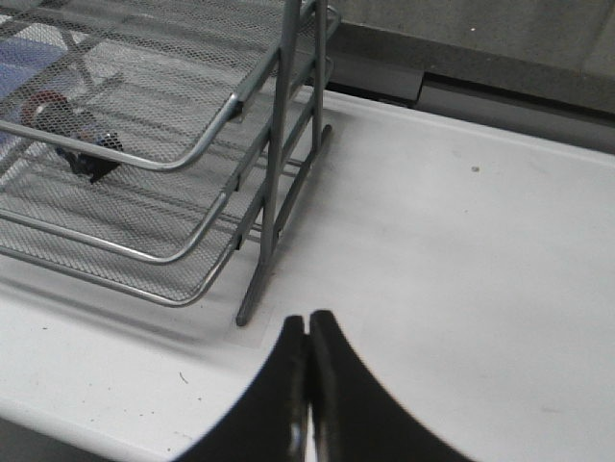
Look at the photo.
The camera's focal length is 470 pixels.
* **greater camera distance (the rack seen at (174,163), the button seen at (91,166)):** The button.
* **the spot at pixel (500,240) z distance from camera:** 46.7 cm.
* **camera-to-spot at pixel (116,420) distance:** 32.5 cm.
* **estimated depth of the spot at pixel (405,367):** 36.8 cm.
